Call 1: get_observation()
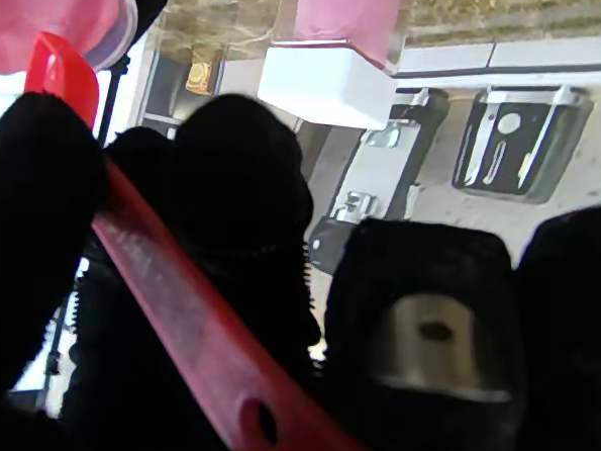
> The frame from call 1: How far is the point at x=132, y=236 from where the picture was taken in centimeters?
8.3 cm
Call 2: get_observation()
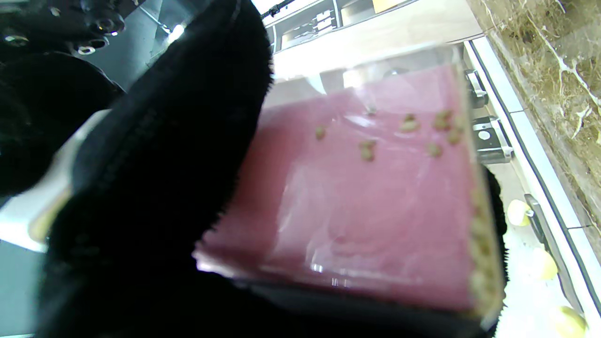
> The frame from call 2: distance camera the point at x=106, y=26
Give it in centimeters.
14.7 cm
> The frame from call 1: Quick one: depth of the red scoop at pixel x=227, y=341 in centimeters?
6.9 cm
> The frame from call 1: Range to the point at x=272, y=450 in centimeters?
6.5 cm
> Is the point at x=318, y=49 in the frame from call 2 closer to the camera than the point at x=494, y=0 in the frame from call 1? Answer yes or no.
no
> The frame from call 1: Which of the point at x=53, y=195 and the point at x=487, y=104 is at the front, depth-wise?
the point at x=53, y=195
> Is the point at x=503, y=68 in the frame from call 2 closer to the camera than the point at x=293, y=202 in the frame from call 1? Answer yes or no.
no
